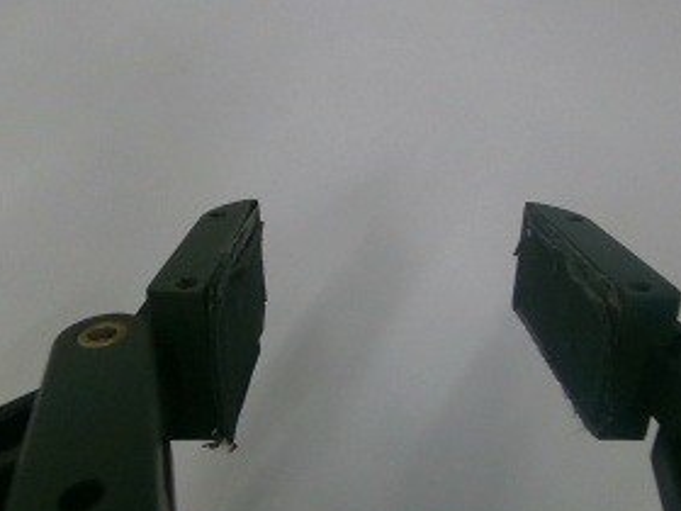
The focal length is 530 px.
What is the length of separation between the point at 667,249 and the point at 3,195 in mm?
206

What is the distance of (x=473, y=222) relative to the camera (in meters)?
0.165

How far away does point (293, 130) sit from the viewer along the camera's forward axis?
16.8 cm

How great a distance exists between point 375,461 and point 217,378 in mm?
83

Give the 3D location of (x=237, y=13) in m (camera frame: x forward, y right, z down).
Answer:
(0.174, -0.034, -0.080)

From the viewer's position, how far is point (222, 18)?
17.4 centimetres

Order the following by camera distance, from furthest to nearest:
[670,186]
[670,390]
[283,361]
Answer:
[670,186], [283,361], [670,390]

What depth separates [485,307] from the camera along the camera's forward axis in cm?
16.0

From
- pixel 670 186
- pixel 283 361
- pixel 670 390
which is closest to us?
pixel 670 390

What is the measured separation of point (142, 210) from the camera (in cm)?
15.9

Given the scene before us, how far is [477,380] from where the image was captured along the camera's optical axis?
0.509 ft

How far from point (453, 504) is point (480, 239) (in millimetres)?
78

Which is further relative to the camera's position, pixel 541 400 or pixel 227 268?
pixel 541 400

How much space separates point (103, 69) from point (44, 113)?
2.2 centimetres

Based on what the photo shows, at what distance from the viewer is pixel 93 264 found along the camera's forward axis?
15.5 cm

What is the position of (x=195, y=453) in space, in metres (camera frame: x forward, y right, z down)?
(0.146, -0.040, 0.054)

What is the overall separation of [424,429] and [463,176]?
0.079m

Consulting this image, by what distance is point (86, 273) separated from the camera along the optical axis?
0.154m

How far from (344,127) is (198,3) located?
0.211 ft

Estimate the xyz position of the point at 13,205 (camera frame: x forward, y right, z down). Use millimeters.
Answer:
(156, -95, -15)

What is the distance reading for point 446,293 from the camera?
160mm

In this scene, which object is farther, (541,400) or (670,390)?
(541,400)
